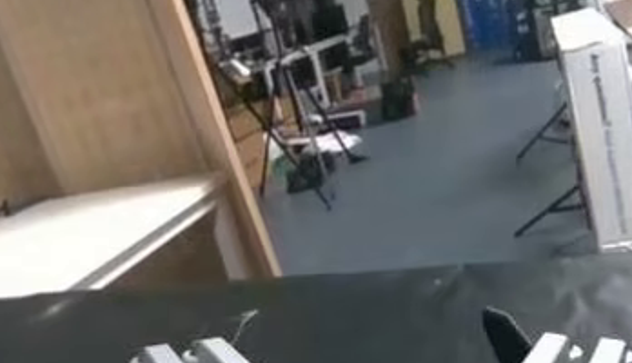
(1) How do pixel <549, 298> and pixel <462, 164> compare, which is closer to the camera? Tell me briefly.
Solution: Looks like pixel <549, 298>.
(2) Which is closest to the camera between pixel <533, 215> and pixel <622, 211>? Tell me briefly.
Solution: Pixel <622, 211> is in front.
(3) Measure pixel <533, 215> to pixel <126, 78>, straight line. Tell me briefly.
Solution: Best guess: 1.81 m.
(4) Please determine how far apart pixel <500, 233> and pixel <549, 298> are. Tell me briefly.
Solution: It's about 2.15 m.
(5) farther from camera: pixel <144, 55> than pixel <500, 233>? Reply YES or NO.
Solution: NO.
